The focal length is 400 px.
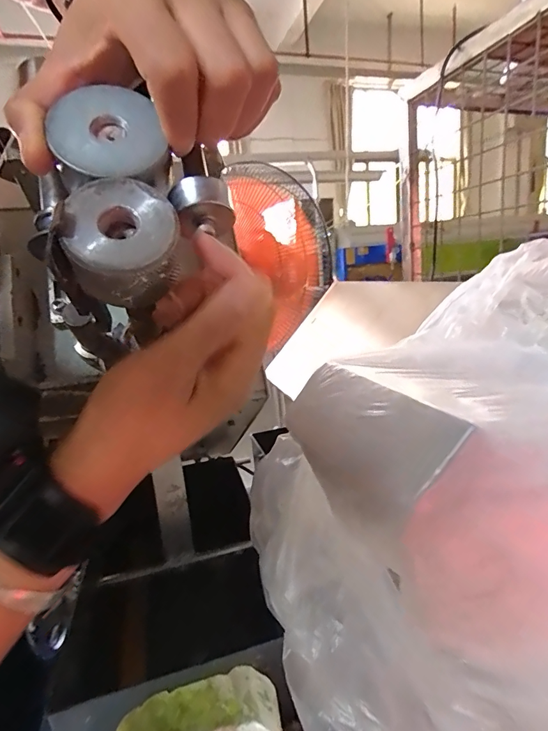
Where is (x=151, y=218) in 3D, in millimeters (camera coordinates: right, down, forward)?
(-50, -61, 166)

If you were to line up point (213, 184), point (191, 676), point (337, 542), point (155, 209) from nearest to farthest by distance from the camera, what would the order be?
1. point (155, 209)
2. point (213, 184)
3. point (337, 542)
4. point (191, 676)

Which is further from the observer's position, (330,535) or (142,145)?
(330,535)

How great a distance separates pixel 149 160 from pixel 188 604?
1.741ft

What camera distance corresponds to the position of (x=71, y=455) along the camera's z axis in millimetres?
178

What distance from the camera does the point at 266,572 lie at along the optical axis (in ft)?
0.841

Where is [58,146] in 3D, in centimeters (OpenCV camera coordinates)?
(-9.1, -9.3, 17.1)

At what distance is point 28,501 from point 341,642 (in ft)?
0.523

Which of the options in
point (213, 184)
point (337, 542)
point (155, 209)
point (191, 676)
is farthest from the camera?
point (191, 676)

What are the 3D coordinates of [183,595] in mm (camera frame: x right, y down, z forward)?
(-119, 301, 530)

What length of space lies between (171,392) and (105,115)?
12.8 cm

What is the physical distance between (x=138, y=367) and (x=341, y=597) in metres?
0.154

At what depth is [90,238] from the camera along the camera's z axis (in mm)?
158

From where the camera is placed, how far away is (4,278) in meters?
0.242

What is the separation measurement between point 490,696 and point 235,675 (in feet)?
0.514

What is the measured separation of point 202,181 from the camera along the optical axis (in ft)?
0.619

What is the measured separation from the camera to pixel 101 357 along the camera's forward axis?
0.862 ft

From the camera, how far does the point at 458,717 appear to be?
6.41 inches

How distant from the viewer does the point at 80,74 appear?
182 mm

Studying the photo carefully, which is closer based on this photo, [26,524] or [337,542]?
[26,524]

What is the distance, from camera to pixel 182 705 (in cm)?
25.4

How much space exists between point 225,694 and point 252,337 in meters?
0.231

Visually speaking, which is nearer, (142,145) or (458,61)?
(142,145)
